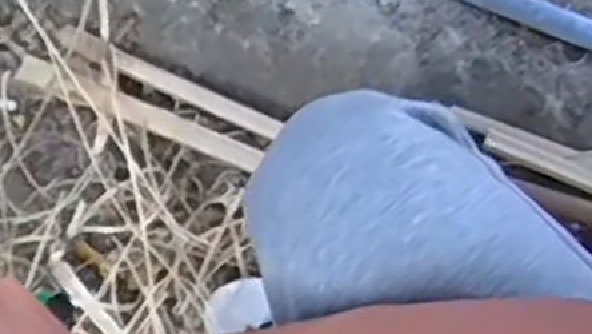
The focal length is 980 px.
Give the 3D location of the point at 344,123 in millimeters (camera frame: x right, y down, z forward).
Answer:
(23, -21, 465)

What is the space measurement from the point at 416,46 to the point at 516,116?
10.9 cm

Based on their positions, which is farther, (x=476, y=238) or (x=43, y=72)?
(x=43, y=72)

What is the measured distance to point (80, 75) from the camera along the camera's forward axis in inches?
35.17

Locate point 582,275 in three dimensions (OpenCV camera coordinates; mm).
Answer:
(141, 54, 481)

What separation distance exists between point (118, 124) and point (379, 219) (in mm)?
477

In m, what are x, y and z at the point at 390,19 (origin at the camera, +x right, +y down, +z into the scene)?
(0.085, -0.133, 0.883)

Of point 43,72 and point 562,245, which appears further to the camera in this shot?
point 43,72

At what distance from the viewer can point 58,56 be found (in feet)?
2.878

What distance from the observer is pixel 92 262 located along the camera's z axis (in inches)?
35.32

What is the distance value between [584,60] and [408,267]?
466 mm

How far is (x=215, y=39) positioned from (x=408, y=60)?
0.589ft

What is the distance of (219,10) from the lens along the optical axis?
89.9cm

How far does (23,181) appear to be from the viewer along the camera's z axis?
34.89 inches

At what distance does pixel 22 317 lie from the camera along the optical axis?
46.9cm

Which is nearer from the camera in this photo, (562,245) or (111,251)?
(562,245)

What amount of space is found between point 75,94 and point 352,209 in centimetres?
49.2

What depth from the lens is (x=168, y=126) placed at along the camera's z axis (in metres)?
0.889

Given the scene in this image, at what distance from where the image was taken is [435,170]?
0.463 metres

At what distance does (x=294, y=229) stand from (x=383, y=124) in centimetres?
6.5

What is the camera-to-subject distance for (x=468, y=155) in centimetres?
48.4
